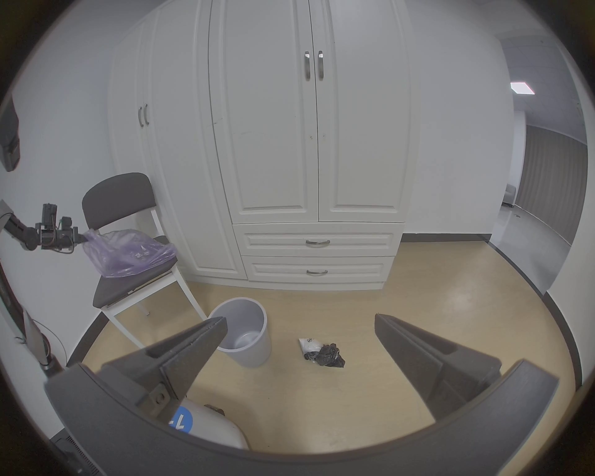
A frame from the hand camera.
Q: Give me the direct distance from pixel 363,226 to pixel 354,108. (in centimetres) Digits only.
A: 47.1
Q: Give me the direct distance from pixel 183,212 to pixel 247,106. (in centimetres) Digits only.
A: 58.6
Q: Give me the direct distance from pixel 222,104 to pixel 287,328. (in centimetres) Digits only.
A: 100.6
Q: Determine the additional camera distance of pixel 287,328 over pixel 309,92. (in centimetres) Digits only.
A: 29.2
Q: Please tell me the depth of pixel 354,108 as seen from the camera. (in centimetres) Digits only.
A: 44.4
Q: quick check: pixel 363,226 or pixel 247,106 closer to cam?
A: pixel 247,106
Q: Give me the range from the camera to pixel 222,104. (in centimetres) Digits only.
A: 46.0
